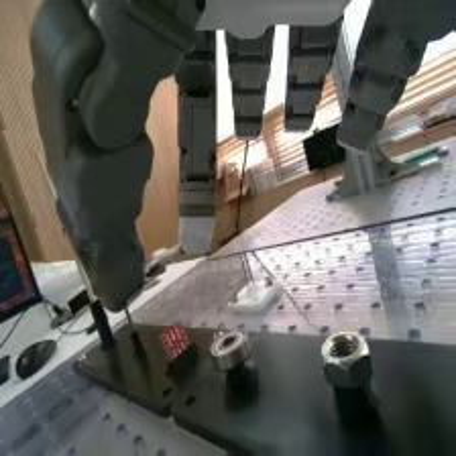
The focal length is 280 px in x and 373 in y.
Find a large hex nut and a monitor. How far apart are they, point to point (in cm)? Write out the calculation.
Large hex nut: pixel (345, 355), depth ≈ 12.0 cm
Monitor: pixel (19, 290), depth ≈ 81.9 cm
Difference in the image plane ≈ 68.3 cm
Depth difference = 81.9 - 12.0 = 69.9 cm
Distance = √(difference in the image plane² + depth difference²) = √(68.3² + 69.9²) = 97.7 cm
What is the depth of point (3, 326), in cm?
85.9
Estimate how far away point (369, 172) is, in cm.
45.6
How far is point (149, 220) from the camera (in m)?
2.970
